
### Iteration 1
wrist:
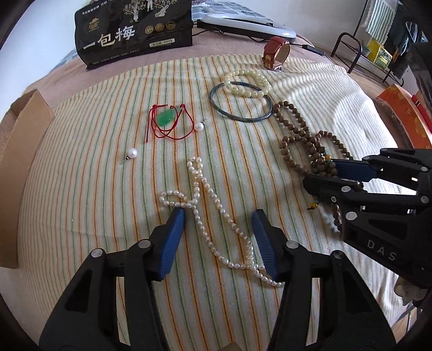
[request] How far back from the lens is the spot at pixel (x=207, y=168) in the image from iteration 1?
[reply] 130 mm.

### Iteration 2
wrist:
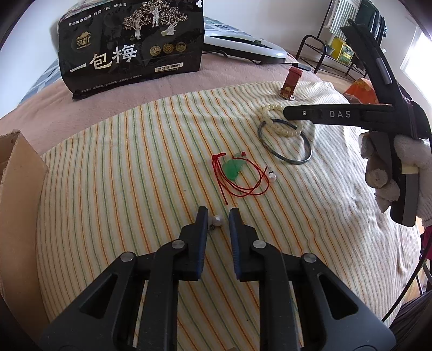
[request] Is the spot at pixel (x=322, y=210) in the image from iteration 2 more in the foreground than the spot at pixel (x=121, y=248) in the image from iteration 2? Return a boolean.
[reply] False
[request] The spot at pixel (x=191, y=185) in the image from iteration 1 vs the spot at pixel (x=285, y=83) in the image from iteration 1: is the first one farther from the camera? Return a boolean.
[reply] False
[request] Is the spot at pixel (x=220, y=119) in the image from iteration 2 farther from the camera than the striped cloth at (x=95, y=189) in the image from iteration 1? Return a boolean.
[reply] True
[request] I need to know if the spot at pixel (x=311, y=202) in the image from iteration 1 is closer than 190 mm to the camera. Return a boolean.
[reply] True
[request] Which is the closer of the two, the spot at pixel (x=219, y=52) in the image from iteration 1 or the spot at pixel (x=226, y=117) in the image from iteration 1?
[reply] The spot at pixel (x=226, y=117) in the image from iteration 1.
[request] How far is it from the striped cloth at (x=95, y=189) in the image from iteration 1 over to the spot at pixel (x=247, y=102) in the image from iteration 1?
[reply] 174 mm.
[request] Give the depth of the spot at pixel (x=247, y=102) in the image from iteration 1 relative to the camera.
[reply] 168 mm.
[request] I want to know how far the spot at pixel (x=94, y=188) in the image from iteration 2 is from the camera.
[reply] 120 mm.
